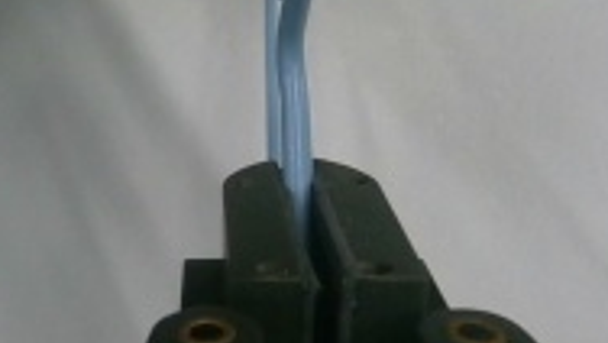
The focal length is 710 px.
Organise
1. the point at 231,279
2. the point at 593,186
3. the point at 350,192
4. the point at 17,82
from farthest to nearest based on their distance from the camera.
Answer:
1. the point at 17,82
2. the point at 593,186
3. the point at 350,192
4. the point at 231,279

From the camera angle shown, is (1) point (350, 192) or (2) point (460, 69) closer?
(1) point (350, 192)

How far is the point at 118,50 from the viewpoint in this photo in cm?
29.7

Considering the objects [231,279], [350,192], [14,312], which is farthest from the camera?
[14,312]

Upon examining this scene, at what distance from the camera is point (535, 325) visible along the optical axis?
24.3 cm

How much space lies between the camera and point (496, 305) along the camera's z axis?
0.25 m

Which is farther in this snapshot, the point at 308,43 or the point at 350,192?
the point at 308,43

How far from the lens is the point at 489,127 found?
279mm

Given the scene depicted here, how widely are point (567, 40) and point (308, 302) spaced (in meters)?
0.25

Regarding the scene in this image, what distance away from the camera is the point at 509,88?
0.29 metres

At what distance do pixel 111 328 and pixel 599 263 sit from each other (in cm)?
17.1

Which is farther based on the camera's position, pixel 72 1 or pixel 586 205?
pixel 72 1

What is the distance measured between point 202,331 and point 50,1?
0.28 meters

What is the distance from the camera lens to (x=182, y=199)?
265mm

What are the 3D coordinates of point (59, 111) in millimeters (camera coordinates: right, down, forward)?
(-101, -25, 283)

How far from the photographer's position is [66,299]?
247mm

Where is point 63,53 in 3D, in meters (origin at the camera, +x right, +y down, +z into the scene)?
(-0.105, -0.051, 0.297)

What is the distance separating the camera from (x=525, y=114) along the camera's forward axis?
0.28 meters

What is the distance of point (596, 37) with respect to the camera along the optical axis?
0.30 meters

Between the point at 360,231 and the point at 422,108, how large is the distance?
200 millimetres

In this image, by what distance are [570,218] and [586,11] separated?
9.5cm

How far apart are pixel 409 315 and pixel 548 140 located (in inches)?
8.43

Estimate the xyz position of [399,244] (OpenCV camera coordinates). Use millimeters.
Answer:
(11, 9, 87)
